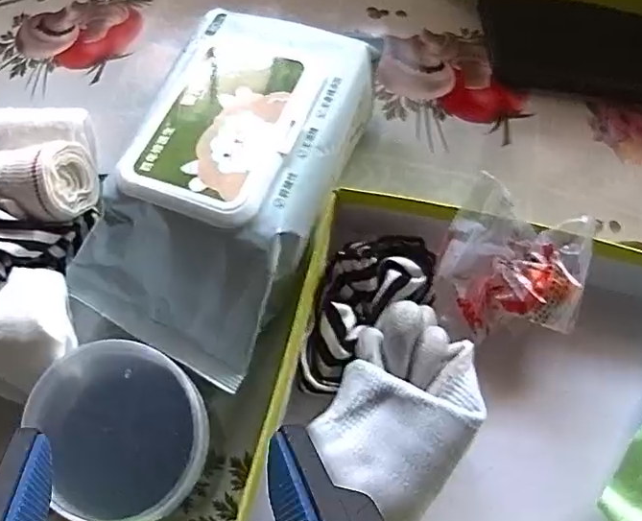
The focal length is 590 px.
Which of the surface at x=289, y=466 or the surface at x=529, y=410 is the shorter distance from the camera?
The surface at x=289, y=466.
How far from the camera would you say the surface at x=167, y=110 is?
Roughly 9.7 in.
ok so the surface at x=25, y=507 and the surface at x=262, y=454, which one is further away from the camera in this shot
The surface at x=262, y=454.
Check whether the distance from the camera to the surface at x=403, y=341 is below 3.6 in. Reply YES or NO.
NO.
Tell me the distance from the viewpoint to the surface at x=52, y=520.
Roughly 9.2 in.
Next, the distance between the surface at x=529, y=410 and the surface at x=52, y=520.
Roughly 8.8 in.
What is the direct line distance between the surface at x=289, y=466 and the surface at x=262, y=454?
Roughly 4.5 in.
